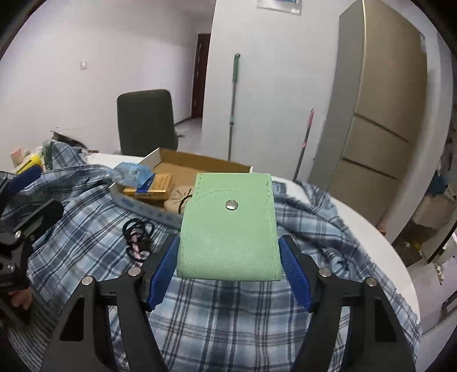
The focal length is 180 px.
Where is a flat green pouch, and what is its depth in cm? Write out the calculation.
Location: (228, 226)
Edges: (181, 226), (276, 227)
Apparent size = sqrt((276 - 181)**2 + (227 - 226)**2) = 95 px
Physical size ~ 6.9 cm
Distance = focal length * physical size / apparent size = 180 * 6.9 / 95 = 13.1 cm
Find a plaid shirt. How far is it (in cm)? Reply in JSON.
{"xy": [256, 323], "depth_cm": 16.1}
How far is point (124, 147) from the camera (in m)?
1.04
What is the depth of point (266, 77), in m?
1.05
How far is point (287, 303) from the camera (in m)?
0.18
